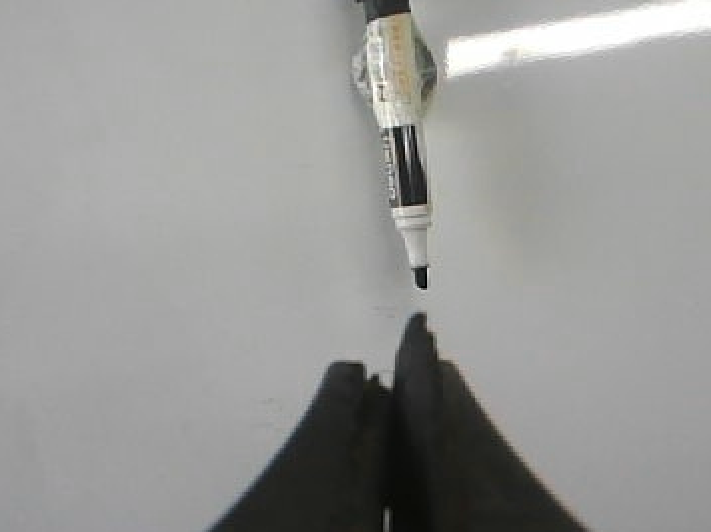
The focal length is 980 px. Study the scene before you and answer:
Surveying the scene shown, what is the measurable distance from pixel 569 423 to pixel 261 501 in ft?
0.99

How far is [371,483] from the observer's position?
0.10 m

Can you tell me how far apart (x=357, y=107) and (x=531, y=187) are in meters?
0.07

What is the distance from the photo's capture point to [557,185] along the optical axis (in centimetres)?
36.3

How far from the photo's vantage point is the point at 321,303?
37.3 centimetres

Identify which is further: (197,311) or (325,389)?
(197,311)

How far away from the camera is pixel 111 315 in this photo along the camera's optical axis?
0.38 meters

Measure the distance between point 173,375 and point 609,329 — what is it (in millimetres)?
166

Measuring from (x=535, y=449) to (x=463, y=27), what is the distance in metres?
0.16

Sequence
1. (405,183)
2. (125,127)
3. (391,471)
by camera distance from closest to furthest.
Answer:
(391,471)
(405,183)
(125,127)

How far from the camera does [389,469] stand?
0.11 m

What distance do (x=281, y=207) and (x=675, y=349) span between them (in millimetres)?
158

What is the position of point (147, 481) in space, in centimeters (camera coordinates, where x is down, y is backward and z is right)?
(8.1, -38.3, -7.9)

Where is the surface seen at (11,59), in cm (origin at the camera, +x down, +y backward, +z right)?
(-7.7, -36.6, -12.7)

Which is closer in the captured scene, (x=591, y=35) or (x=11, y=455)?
(x=591, y=35)

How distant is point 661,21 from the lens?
0.35m

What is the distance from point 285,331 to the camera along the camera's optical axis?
37.4 centimetres

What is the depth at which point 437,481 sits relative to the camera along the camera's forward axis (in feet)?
0.30

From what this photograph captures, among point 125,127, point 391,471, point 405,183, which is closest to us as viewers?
point 391,471

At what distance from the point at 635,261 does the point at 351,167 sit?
4.42 inches

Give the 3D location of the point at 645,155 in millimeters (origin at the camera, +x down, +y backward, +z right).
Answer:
(-41, -361, 108)

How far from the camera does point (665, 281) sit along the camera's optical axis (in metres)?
0.37
